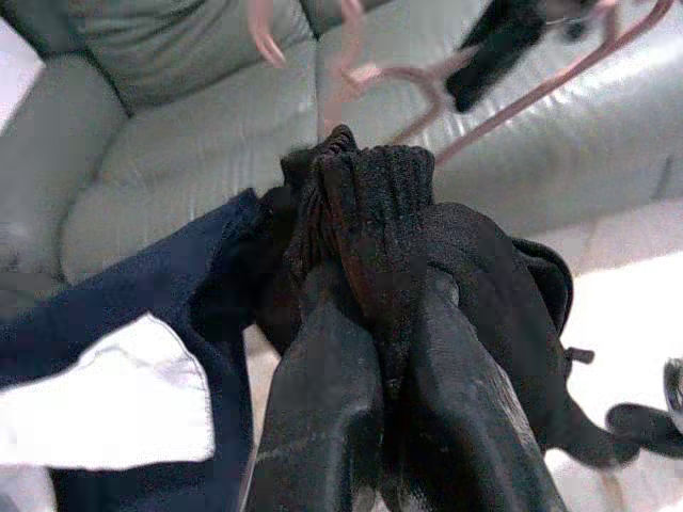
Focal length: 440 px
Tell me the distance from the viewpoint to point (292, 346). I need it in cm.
Roughly 6.7 cm

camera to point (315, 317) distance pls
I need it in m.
Roughly 0.069 m

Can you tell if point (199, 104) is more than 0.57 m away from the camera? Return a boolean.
True

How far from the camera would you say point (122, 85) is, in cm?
Roughly 100.6 cm

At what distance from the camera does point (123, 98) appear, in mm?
Roughly 1029 mm

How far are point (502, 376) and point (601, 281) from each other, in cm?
Roughly 92.3 cm

